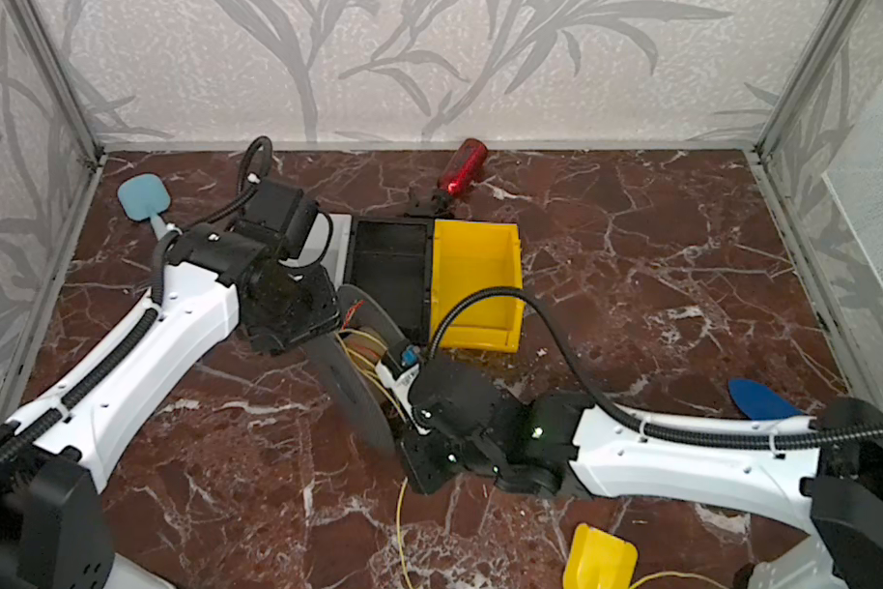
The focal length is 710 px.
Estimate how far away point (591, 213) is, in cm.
115.2
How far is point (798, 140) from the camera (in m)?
1.209
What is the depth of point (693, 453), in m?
0.514
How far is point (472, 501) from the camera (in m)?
0.860
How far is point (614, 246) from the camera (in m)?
1.108
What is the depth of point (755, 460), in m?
0.482
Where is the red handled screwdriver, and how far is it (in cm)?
(469, 161), 118.3 cm
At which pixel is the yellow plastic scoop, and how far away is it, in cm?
(599, 564), 80.4 cm
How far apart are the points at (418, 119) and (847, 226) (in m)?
0.657
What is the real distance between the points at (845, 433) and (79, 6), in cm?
106.8
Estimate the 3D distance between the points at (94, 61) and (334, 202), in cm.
44.5
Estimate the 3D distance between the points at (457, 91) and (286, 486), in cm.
67.1
